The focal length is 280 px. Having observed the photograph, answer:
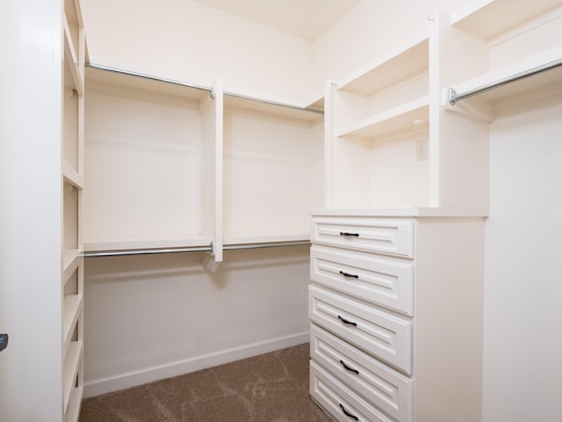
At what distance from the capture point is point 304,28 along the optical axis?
238 cm

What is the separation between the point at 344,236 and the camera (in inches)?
57.2

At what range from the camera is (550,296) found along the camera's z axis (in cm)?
119

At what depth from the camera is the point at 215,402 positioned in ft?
5.41

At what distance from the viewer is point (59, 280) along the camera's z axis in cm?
79

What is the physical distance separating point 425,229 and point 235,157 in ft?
4.84

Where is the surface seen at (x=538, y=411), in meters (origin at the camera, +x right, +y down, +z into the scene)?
(1.08, 0.84, 1.22)

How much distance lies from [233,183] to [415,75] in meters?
1.39

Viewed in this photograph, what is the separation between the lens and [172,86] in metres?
1.74

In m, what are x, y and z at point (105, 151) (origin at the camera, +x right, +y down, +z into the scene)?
(-1.13, -0.38, 1.74)

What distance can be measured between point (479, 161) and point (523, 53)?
1.56 ft

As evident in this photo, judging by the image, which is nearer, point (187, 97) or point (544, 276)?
point (544, 276)

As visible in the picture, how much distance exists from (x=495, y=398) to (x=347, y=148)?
4.90 ft

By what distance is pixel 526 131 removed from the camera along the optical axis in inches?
49.3

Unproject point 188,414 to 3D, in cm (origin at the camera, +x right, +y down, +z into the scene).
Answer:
(-53, 115, 155)

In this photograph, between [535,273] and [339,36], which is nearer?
[535,273]

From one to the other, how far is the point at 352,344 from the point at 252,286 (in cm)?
100

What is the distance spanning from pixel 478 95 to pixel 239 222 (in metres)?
1.63

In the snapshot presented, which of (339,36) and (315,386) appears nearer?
(315,386)

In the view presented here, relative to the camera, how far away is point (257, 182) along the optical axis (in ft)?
7.46

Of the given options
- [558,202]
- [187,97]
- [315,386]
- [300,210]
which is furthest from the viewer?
[300,210]

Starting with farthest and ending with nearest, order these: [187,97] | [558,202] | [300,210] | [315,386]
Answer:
1. [300,210]
2. [187,97]
3. [315,386]
4. [558,202]

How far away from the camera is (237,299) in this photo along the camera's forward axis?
2161mm
